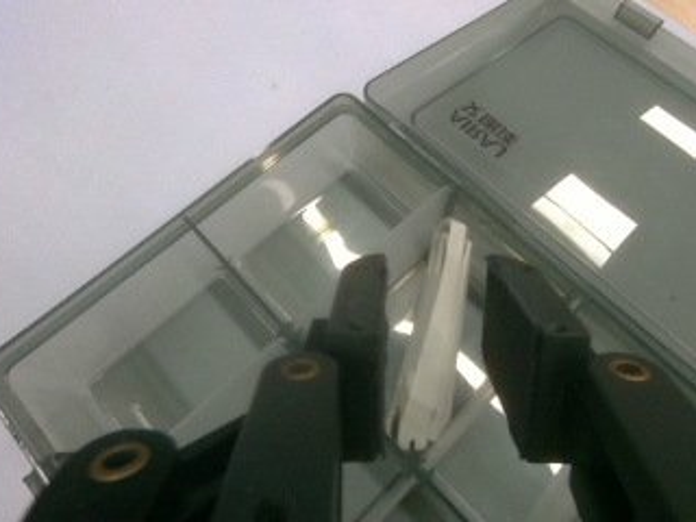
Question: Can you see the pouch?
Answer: no

